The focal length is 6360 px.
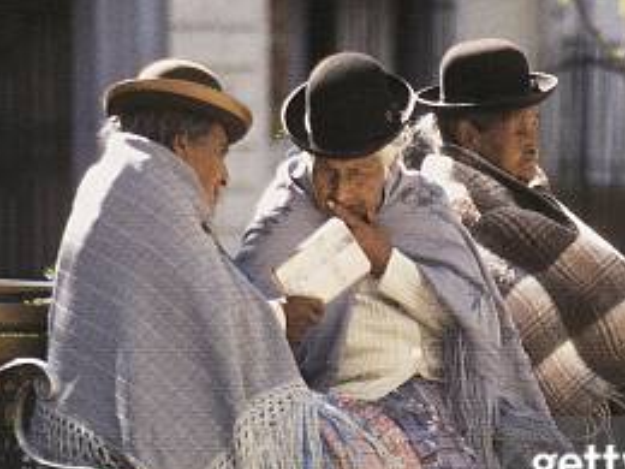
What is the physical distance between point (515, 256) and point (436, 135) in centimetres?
47

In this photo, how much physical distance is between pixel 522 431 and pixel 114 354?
1.22 metres

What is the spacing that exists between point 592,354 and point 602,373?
5cm

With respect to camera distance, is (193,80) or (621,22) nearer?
(193,80)

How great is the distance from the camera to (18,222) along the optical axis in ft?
140

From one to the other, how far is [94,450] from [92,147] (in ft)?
91.9

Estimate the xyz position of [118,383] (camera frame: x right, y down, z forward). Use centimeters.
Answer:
(-43, 33, 1417)

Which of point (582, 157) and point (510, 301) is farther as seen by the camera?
point (582, 157)

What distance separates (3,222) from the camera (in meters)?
42.5

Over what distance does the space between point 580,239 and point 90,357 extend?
64.4 inches

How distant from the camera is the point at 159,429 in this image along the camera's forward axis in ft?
46.4

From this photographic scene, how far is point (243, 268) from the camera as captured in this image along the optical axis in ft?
48.7

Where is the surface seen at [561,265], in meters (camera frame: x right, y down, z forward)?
(0.60, 0.08, 15.40)

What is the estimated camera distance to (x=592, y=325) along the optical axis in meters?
15.3

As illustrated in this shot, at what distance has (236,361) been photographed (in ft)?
46.4

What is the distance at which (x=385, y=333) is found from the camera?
14.8m

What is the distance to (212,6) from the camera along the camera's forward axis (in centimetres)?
4094

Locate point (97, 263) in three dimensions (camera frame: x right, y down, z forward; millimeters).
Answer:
(-482, 65, 14255)

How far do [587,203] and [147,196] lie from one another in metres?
26.6

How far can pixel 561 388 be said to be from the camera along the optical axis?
1532 centimetres

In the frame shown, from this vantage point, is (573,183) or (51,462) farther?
(573,183)
